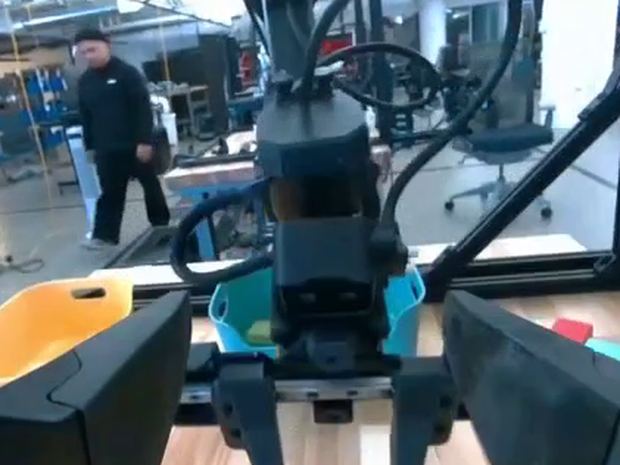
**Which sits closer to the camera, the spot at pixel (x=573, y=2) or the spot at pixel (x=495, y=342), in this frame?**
spot at pixel (x=495, y=342)

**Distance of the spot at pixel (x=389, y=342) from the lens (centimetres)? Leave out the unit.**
41.4

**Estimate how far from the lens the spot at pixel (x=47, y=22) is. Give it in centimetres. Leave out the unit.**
440.9

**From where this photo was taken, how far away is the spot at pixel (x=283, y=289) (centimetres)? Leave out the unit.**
20.9

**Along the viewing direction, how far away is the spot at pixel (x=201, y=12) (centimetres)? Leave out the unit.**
453.5

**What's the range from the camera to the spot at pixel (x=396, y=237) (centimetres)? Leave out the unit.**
21.7

